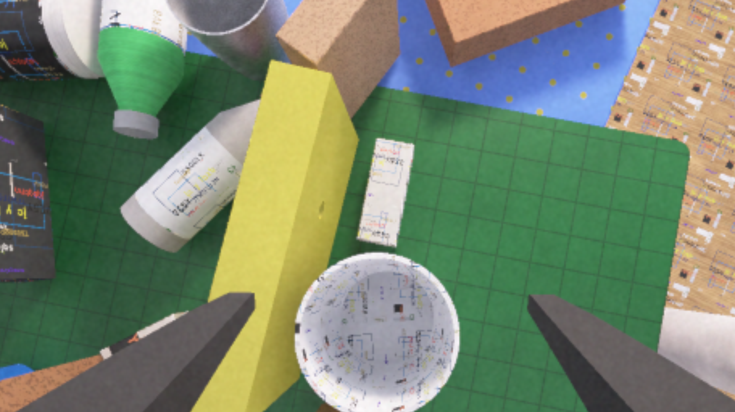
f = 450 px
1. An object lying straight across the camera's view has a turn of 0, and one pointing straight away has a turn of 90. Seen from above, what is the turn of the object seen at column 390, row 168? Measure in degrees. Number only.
79
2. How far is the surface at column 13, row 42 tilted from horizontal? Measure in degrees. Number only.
38
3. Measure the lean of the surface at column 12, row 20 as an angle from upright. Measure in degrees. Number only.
78
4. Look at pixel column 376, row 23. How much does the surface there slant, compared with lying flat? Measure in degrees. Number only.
90
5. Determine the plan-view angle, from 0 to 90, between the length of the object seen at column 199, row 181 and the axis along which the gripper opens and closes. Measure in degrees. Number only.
45
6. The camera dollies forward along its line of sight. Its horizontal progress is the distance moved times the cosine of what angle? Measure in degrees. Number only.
80
